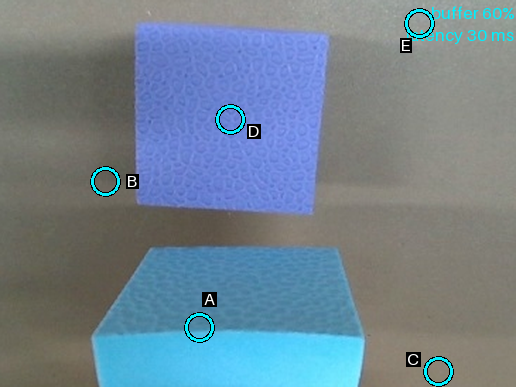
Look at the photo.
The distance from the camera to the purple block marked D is 172 mm.
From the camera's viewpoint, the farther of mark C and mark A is mark C.
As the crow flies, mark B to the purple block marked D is 94 mm.
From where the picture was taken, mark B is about 243 mm away.
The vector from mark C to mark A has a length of 191 mm.
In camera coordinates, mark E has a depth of 219 mm.
